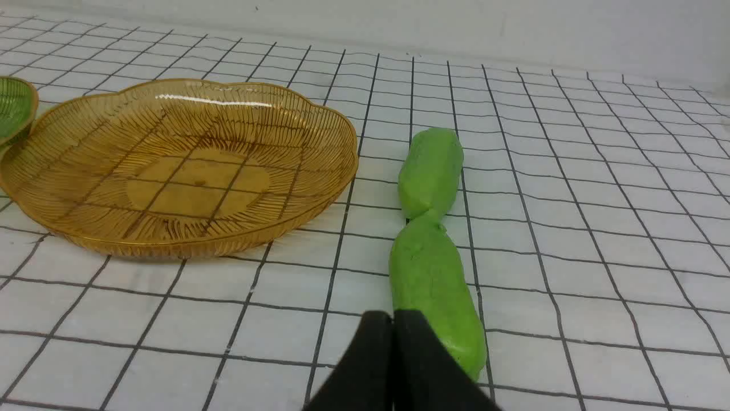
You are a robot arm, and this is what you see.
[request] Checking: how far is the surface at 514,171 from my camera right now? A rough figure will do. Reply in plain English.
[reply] The photo places the surface at 514,171 at a depth of 49 cm.
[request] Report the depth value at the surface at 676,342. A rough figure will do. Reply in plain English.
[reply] From the lens, the surface at 676,342 is about 33 cm away.
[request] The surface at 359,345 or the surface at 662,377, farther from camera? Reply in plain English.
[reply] Given the surface at 359,345 and the surface at 662,377, the farther one from the lens is the surface at 662,377.
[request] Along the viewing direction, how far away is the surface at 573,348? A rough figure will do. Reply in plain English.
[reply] The photo places the surface at 573,348 at a depth of 32 cm.
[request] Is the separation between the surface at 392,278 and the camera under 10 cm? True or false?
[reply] false
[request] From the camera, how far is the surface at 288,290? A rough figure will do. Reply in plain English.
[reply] Measured from the camera, the surface at 288,290 is 33 cm away.
